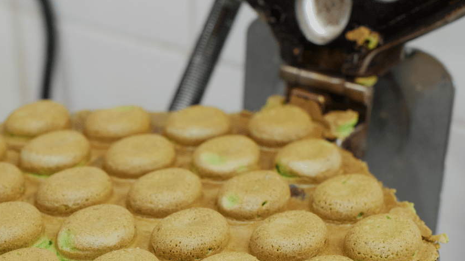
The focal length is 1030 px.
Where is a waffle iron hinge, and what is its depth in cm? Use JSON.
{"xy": [330, 100], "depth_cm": 40.1}
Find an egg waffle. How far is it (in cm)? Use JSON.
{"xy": [129, 251], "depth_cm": 32.5}
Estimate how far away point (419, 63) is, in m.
0.386
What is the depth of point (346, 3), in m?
0.374
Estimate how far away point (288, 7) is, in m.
0.389
